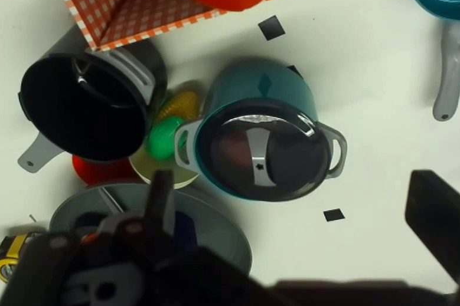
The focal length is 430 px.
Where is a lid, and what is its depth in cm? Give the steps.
Pixel: (261, 144)
Edges: (196, 150), (330, 150)
Apparent size = 330 - 196 = 134 px
True size ~ 11.4 cm
Depth = focal length * true size / apparent size = 430 * 11.4 / 134 = 36.6 cm
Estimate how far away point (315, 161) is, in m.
0.362
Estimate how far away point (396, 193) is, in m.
0.496
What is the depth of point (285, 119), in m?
0.341
